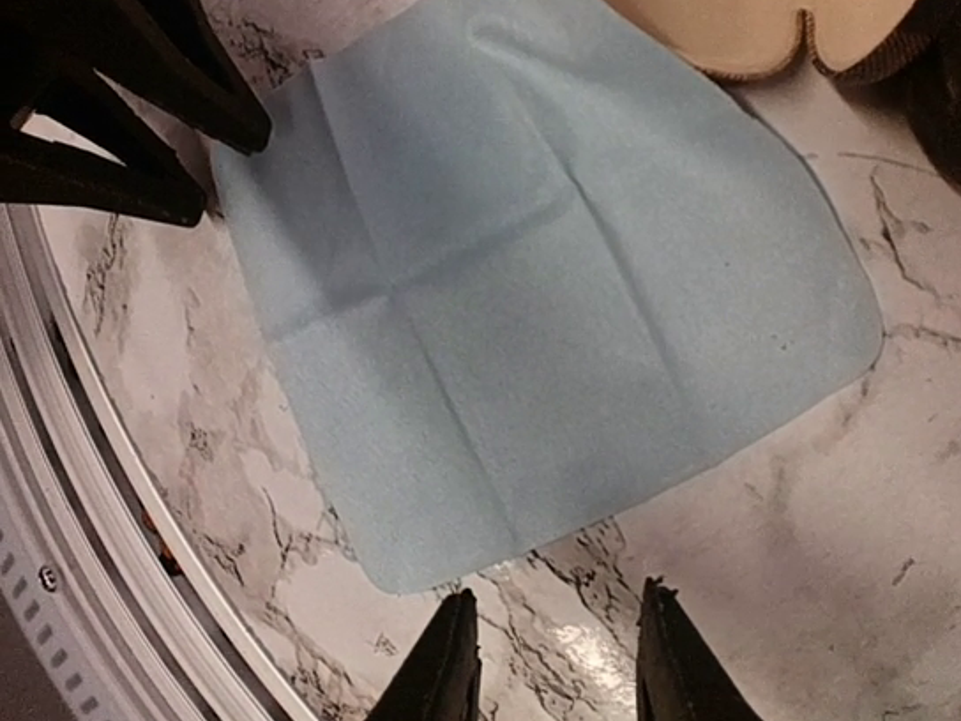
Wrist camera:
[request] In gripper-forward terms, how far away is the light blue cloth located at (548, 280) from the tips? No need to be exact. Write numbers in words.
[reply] six centimetres
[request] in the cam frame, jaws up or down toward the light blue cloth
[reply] up
